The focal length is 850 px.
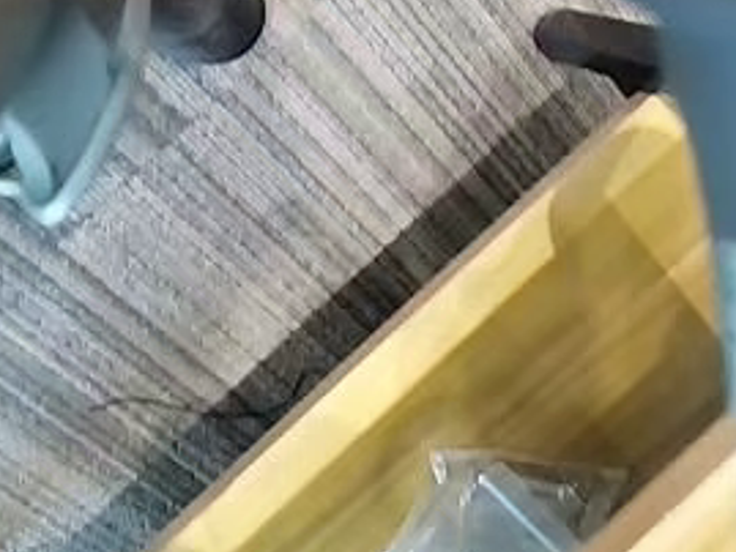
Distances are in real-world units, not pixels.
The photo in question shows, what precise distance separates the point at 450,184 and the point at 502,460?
18.0cm

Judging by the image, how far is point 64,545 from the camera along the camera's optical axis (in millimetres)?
560

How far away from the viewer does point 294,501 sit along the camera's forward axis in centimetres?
46.3

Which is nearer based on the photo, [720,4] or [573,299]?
[720,4]

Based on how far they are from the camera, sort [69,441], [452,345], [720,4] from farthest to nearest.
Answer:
1. [69,441]
2. [452,345]
3. [720,4]

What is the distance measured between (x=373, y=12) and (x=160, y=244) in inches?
7.68

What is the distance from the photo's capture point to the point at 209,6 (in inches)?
17.91

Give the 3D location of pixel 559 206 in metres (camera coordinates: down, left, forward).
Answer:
(-0.038, -0.102, 0.460)

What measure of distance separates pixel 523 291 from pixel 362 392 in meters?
0.102

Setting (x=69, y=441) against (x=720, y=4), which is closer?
(x=720, y=4)

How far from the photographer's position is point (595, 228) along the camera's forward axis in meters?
0.469

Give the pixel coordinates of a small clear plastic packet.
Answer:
(491, 528)

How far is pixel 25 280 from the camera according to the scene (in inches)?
19.96

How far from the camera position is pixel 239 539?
1.515 ft

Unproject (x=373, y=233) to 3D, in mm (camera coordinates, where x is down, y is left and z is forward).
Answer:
(-28, -3, 557)

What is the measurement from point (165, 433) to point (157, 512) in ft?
0.180

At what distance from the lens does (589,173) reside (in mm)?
461

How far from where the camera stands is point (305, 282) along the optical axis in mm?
552
